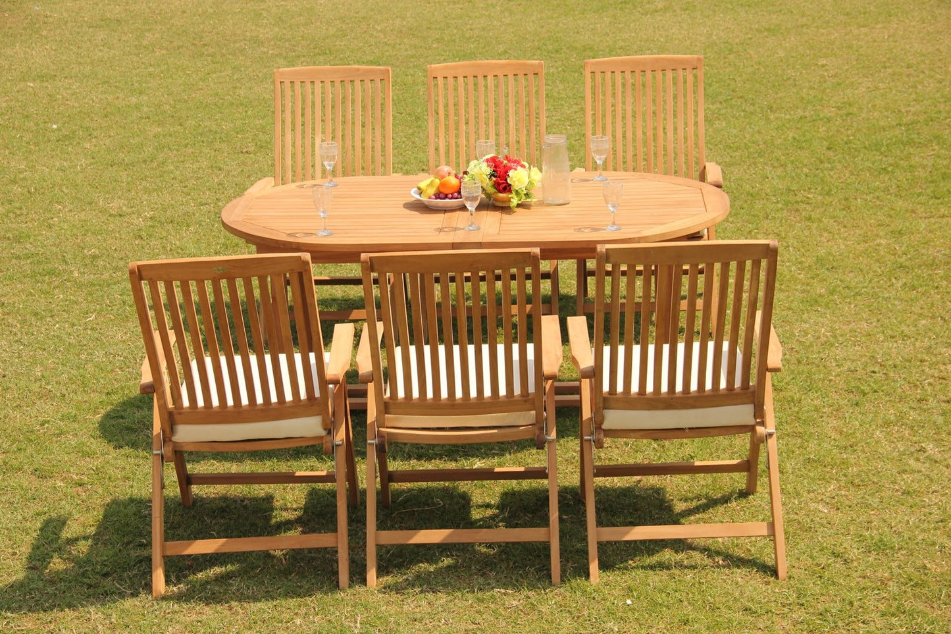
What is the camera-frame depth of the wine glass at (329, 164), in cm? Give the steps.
Opposite edges: (328, 141), (328, 186)
Real size across the line of sight ≈ 22.4 cm
Size in pixels = 186 - 141 = 45 px
Focal length ≈ 1050 px
Depth = focal length * real size / size in pixels = 1050 * 22.4 / 45 = 522.7 cm
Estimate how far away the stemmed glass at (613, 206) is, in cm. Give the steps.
Opposite edges: (612, 180), (612, 231)
Real size across the line of sight ≈ 21.7 cm
Size in pixels = 231 - 180 = 51 px
Depth = focal length * real size / size in pixels = 1050 * 21.7 / 51 = 446.8 cm
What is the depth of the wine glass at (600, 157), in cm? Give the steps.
Opposite edges: (599, 134), (599, 181)
Real size across the line of sight ≈ 22.9 cm
Size in pixels = 181 - 134 = 47 px
Depth = focal length * real size / size in pixels = 1050 * 22.9 / 47 = 511.6 cm
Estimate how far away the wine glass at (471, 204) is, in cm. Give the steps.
Opposite edges: (471, 181), (473, 230)
Real size across the line of sight ≈ 21.2 cm
Size in pixels = sqrt((473 - 471)^2 + (230 - 181)^2) = 49 px
Depth = focal length * real size / size in pixels = 1050 * 21.2 / 49 = 454.3 cm
